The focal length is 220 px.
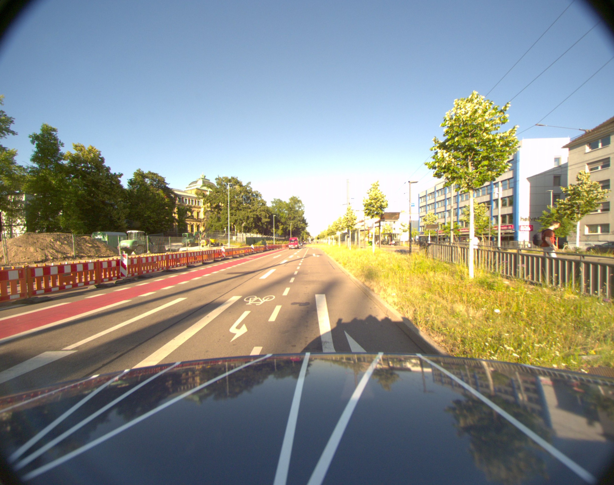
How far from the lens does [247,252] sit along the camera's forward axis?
97.0 ft

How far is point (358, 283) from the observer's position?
24.1ft

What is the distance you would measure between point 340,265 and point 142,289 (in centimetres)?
968

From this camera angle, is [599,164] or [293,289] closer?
[293,289]

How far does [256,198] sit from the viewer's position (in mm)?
69806

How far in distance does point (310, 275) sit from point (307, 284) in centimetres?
210

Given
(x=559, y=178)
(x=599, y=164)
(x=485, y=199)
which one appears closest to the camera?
(x=599, y=164)

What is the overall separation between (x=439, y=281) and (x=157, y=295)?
937 centimetres

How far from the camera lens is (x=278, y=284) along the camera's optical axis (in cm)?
832

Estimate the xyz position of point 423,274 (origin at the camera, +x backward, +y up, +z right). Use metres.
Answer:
(-7.72, -1.05, 4.13)

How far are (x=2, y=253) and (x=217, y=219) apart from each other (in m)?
63.8

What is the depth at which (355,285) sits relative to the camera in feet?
23.8

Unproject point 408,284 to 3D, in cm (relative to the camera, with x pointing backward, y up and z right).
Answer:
(-705, -130, 330)

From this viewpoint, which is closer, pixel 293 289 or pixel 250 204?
pixel 293 289

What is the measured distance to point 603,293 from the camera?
4263 millimetres

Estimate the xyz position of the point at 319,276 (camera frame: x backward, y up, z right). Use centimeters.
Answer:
(-985, -145, 50)

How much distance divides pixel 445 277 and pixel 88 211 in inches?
2028

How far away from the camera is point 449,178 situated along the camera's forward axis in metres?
5.73

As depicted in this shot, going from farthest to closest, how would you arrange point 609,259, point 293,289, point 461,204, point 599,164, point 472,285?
point 461,204
point 599,164
point 609,259
point 293,289
point 472,285

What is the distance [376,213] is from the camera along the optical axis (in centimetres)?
1642

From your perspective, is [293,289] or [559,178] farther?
[559,178]

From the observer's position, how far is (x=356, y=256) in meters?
17.2

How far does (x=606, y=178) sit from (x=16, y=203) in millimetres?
90062
